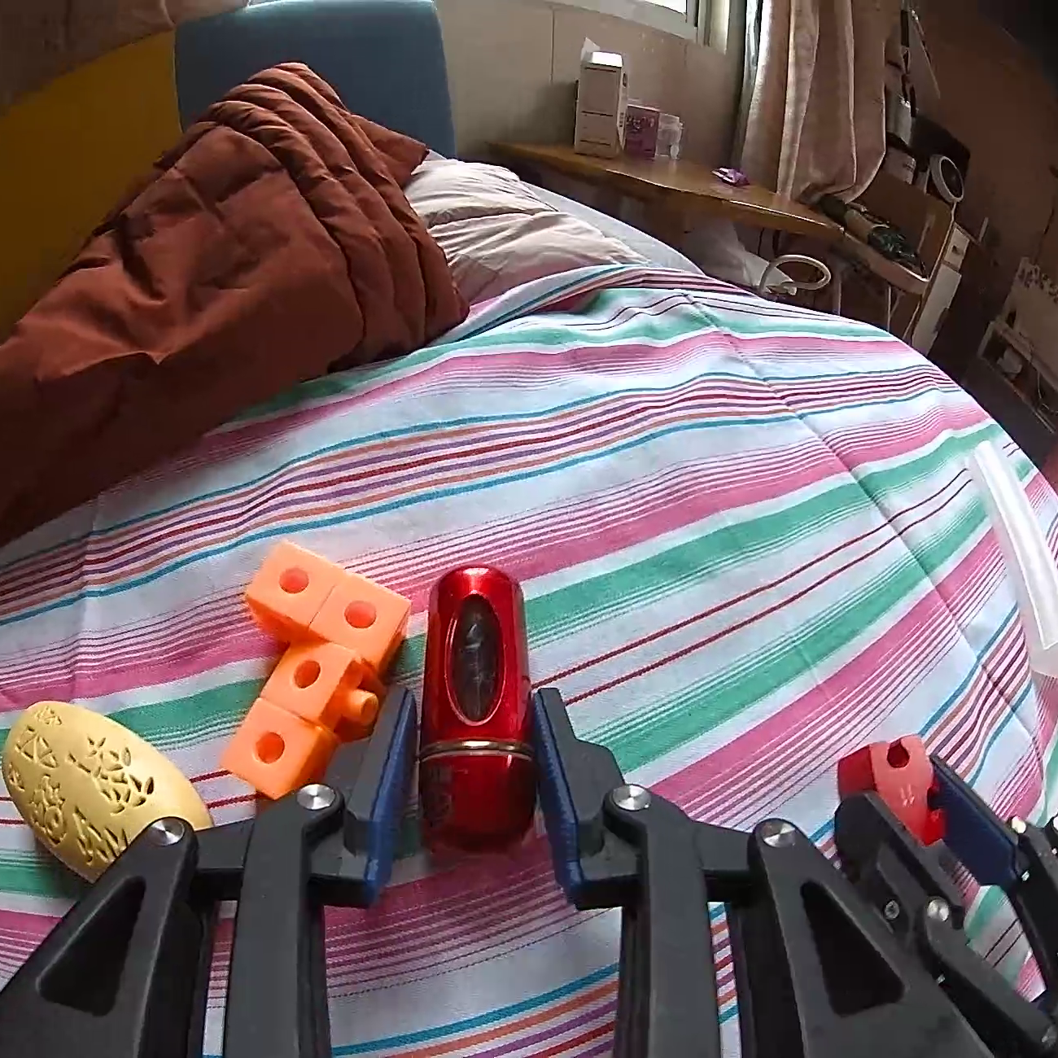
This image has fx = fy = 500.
Query: A crop window is centered on the yellow carved egg at (86, 784). To re-center it on the shiny red cylinder at (475, 725), which way should it slide, left or right?
Result: right
Query: Compared with the shiny red cylinder at (475, 725), which side edge of the frame is the yellow carved egg at (86, 784) farther from, right or left?
Result: right
